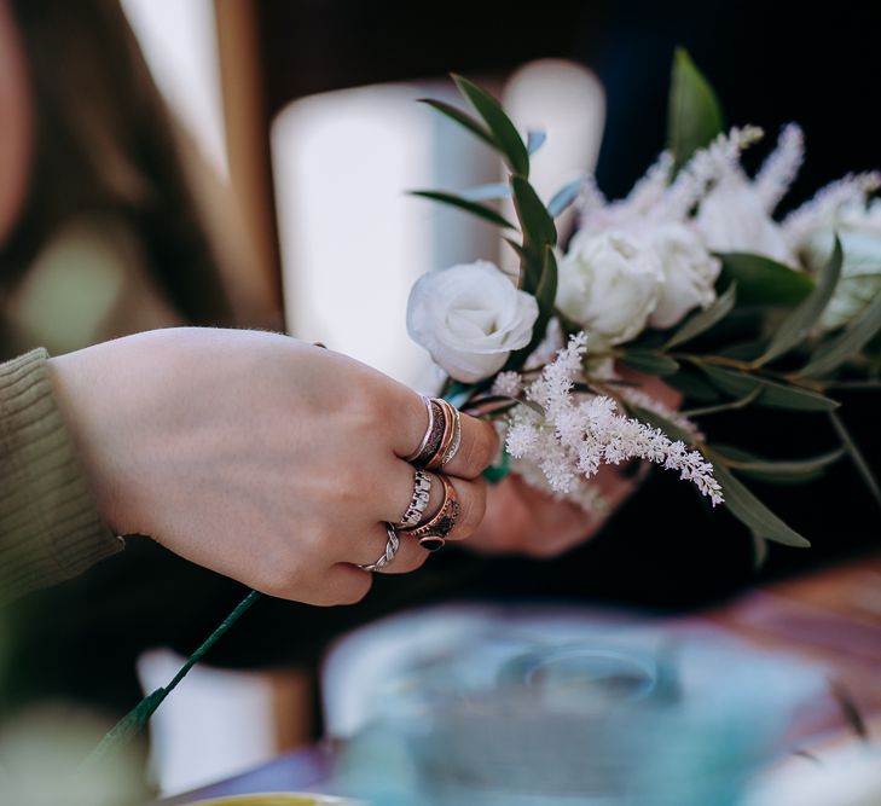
foreground pick, the green leaf at 768,390 vs the stacked ring at 439,521: stacked ring
the green stem at 161,693 depth (inches): 14.6
direct distance the green stem at 161,693–the stacked ring at 439,521 (inches): 3.8
viewer distance to the silver ring at 427,430 (inches): 14.6
distance from the green leaf at 768,390 to the silver ring at 427,430 (inches): 5.5
the white astilbe sprig at 590,433 depth from viewpoint (inches): 14.7
the white astilbe sprig at 590,433–pixel 288,351 distance (inches): 3.7
depth reading for pixel 288,351 (inches): 13.9
